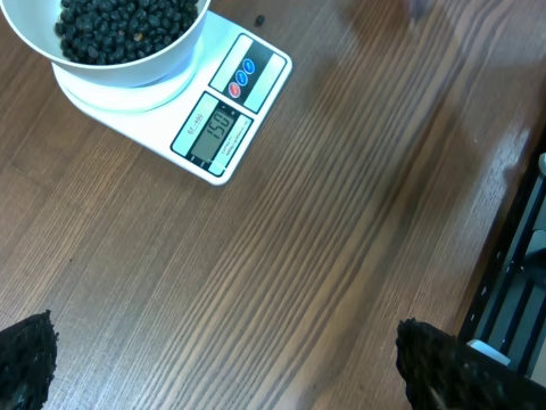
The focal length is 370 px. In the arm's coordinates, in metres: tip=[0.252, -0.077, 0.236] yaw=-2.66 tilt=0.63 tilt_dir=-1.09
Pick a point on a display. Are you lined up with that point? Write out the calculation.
Display: pixel (220, 123)
Spot straight below the gripper: (233, 289)
Error right in the image ≈ -0.016 m
Error up in the image ≈ 0.154 m
Image right, in the arm's axes = (cos(yaw), sin(yaw)) = (cos(-2.66), sin(-2.66)) = (-0.886, -0.463)
Image up, in the arm's axes = (-sin(yaw), cos(yaw)) = (0.463, -0.886)
Move = error right · image right + error up · image up = -0.016 · (-0.886, -0.463) + 0.154 · (0.463, -0.886) = (0.085, -0.129) m
Goal = tip + move = (0.252, -0.077) + (0.085, -0.129) = (0.337, -0.206) m
Length of the move = √(0.085² + (-0.129)²) = 0.154 m
Lined up (within 0.02 m)? 0.154 ≥ 0.02, so no
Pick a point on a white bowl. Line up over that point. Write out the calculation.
White bowl: pixel (38, 26)
Spot straight below the gripper: (233, 289)
Error right in the image ≈ -0.168 m
Error up in the image ≈ 0.216 m
Image right, in the arm's axes = (cos(yaw), sin(yaw)) = (cos(-2.66), sin(-2.66)) = (-0.886, -0.463)
Image up, in the arm's axes = (-sin(yaw), cos(yaw)) = (0.463, -0.886)
Move = error right · image right + error up · image up = -0.168 · (-0.886, -0.463) + 0.216 · (0.463, -0.886) = (0.249, -0.114) m
Goal = tip + move = (0.252, -0.077) + (0.249, -0.114) = (0.501, -0.191) m
Length of the move = √(0.249² + (-0.114)²) = 0.274 m
Lined up already (within 0.02 m)? 0.274 ≥ 0.02, so no
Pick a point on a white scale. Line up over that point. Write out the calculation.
White scale: pixel (192, 115)
Spot straight below the gripper: (233, 289)
Error right in the image ≈ -0.041 m
Error up in the image ≈ 0.159 m
Image right, in the arm's axes = (cos(yaw), sin(yaw)) = (cos(-2.66), sin(-2.66)) = (-0.886, -0.463)
Image up, in the arm's axes = (-sin(yaw), cos(yaw)) = (0.463, -0.886)
Move = error right · image right + error up · image up = -0.041 · (-0.886, -0.463) + 0.159 · (0.463, -0.886) = (0.110, -0.122) m
Goal = tip + move = (0.252, -0.077) + (0.110, -0.122) = (0.362, -0.199) m
Length of the move = √(0.110² + (-0.122)²) = 0.164 m
Lined up already (within 0.02 m)? 0.164 ≥ 0.02, so no
